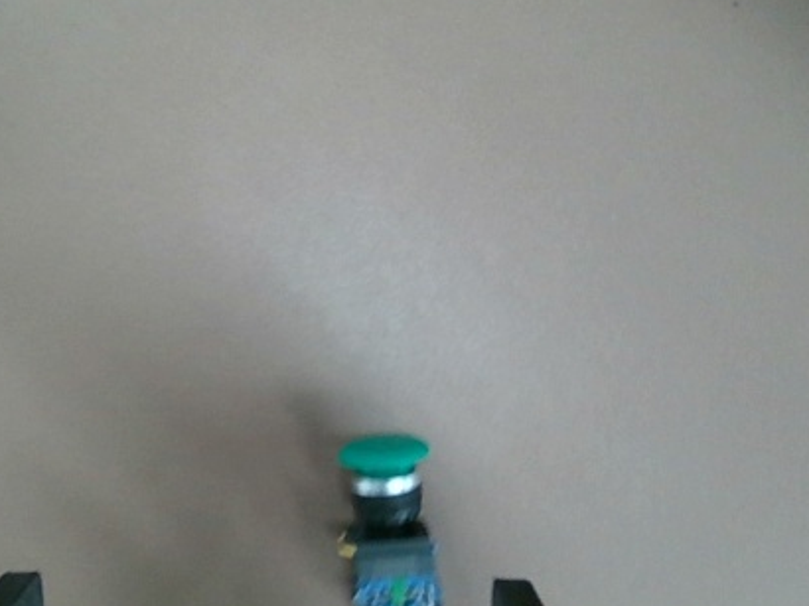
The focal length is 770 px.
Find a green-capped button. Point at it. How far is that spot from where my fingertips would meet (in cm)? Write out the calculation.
Where the fingertips would meet: at (274, 596), depth ≈ 16.4 cm
Green-capped button: at (387, 454), depth ≈ 30.3 cm
Ahead = object depth - fingertip depth = 30.3 - 16.4 = 13.9 cm
Right of the fingertips ≈ 3.6 cm
Down from the fingertips ≈ -0.6 cm
Distance = √(ahead² + right² + down²) = √(13.9² + 3.6² + (-0.6)²) = 14.4 cm
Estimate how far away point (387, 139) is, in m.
0.333
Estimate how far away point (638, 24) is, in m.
0.332
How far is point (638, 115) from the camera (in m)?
0.332
